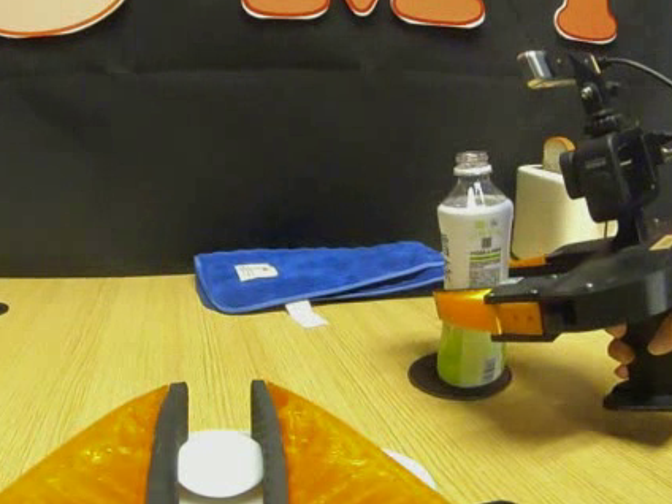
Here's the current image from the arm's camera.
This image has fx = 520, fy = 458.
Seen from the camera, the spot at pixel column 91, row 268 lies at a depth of 28.0 inches.
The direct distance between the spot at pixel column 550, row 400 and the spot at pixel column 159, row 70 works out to 25.7 inches.
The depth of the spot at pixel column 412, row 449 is 14.8 inches.
